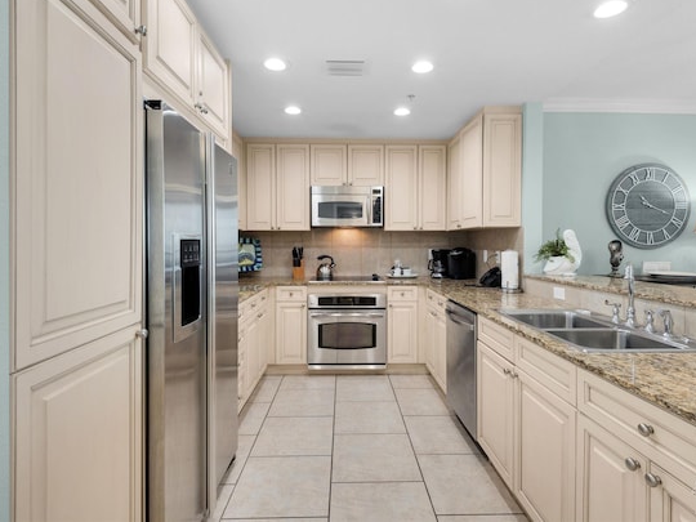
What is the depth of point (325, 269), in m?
4.094
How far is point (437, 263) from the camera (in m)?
4.180
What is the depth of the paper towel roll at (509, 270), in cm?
301.2
